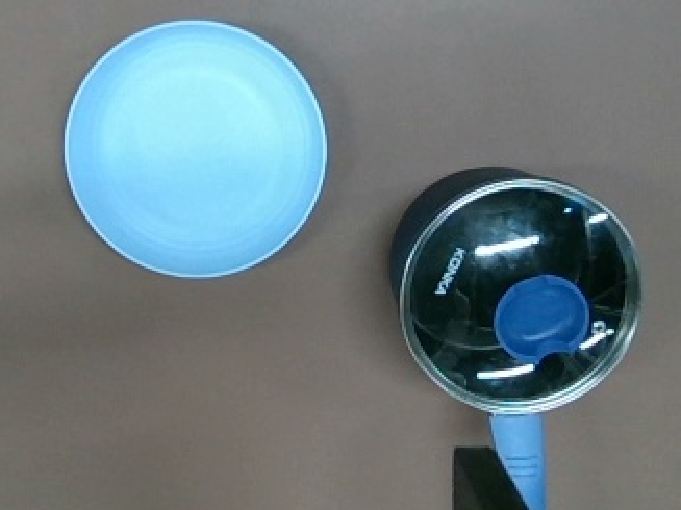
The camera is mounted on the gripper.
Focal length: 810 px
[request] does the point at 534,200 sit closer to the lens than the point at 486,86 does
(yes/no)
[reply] yes
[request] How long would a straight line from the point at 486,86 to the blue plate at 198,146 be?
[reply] 22.8 centimetres
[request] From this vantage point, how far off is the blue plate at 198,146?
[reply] 62.0 centimetres
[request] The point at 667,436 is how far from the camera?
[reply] 71.2 centimetres
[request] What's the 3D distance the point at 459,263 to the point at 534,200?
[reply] 6.4 centimetres
